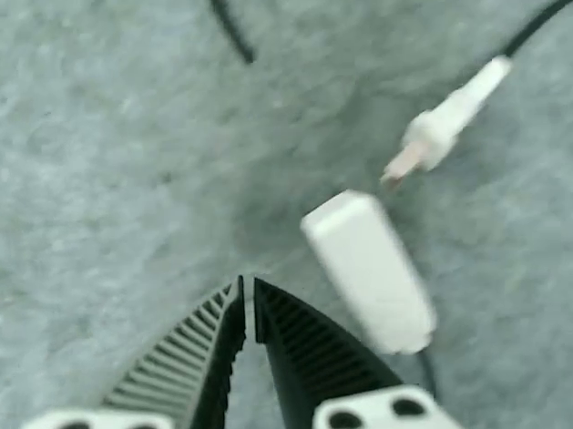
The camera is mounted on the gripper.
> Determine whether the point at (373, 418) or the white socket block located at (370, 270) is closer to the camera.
The point at (373, 418) is in front.
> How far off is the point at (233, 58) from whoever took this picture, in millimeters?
The depth is 141 mm.
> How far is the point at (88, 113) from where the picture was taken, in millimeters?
The depth is 141 mm.
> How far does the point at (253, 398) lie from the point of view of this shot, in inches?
About 6.2 in.
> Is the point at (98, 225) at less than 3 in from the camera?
no
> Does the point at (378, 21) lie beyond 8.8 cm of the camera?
yes
